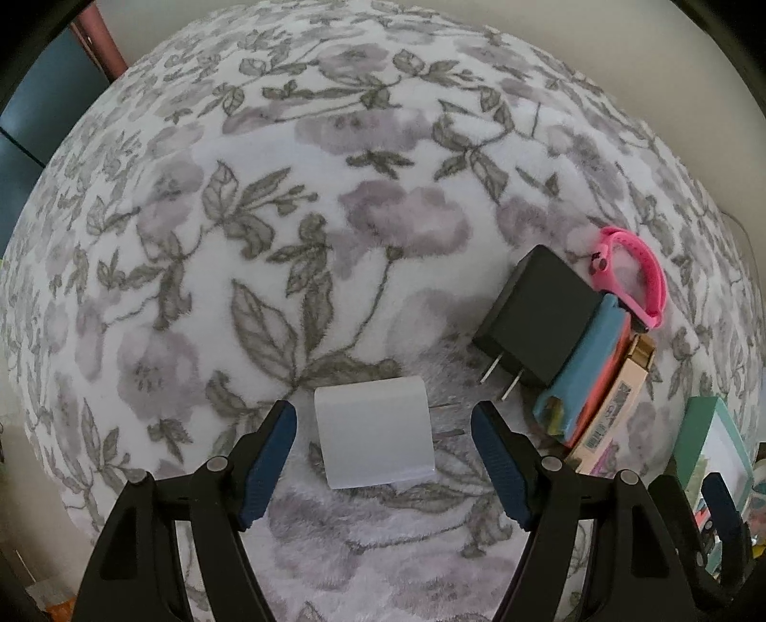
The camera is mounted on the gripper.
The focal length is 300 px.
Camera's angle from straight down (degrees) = 12
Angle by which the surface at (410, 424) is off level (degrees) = 2
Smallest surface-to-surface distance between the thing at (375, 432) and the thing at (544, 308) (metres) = 0.029
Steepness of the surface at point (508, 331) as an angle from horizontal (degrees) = 5
